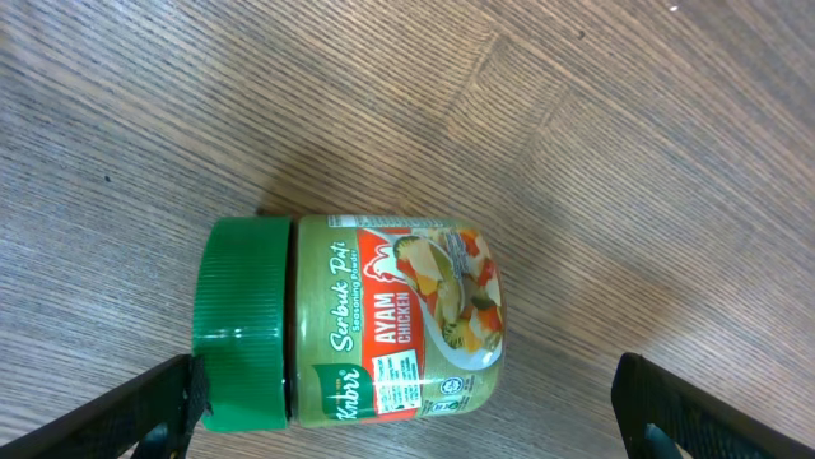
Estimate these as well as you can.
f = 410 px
Query: How much is the distance from the printed white label at (x=397, y=365) to the jar at (x=349, y=318)? Use millimeters. Just the number.
Result: 19
Query: I'd like to know the width of the jar. Use millimeters. Just the number.
Result: 62
Query: Estimate how far from the lens the printed white label at (x=397, y=365) is. Use millimeters. Just the number.
Result: 115
Query: In the real world, how wide is the printed white label at (x=397, y=365)? Use millimeters. Just the number.
Result: 13
Query: how big is the jar lengthwise
Use millimeters. Just the number.
Result: 88
Query: What's the depth of the jar in this frame? Use millimeters. Just the number.
Result: 113
